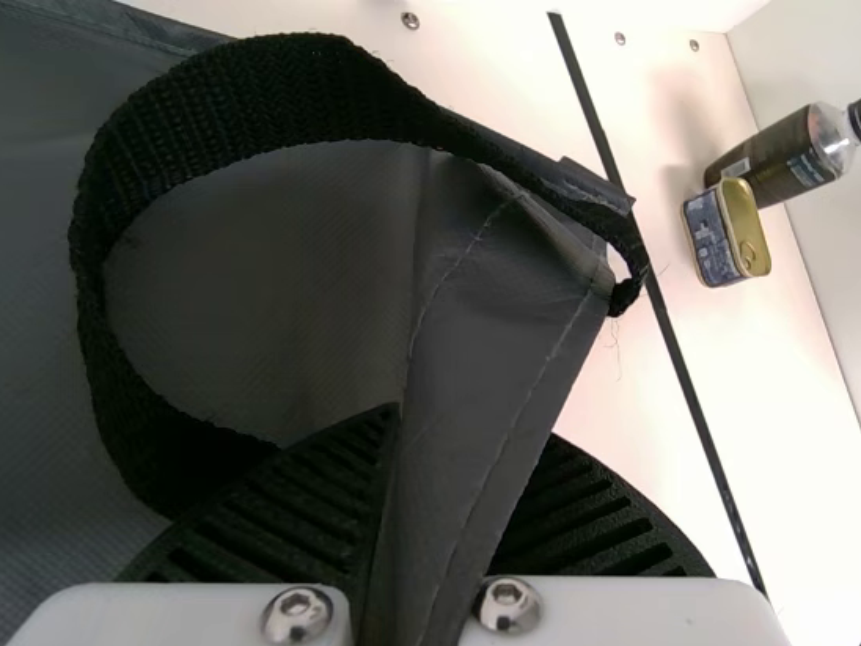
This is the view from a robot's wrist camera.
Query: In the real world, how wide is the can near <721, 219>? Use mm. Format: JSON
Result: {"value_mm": 71}
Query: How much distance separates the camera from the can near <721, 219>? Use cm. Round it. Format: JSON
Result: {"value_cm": 60}
